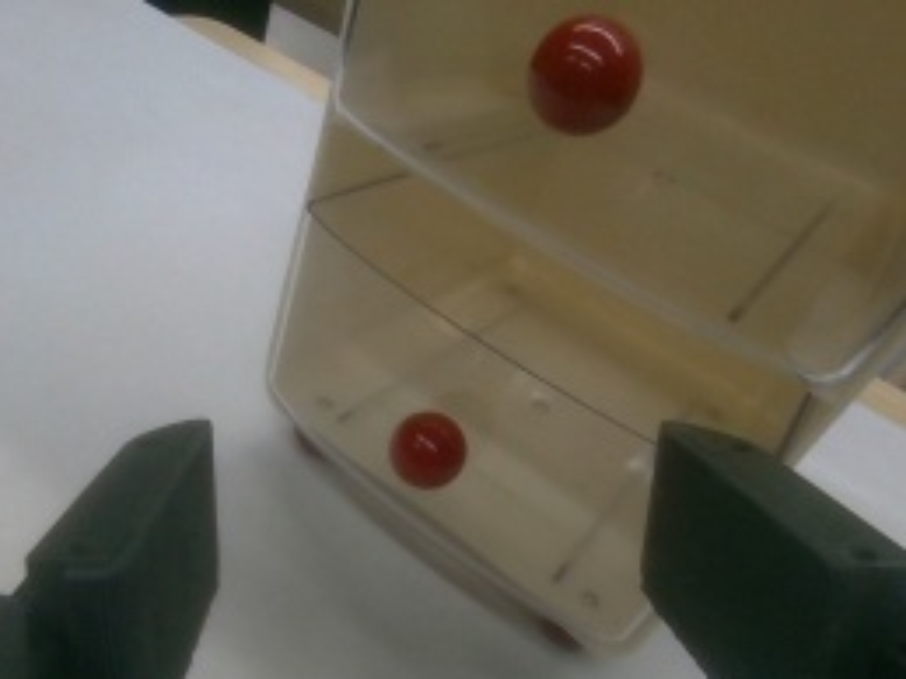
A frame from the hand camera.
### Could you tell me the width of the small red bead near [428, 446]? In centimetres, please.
About 1.6 centimetres.

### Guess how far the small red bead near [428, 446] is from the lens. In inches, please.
About 6.5 inches.

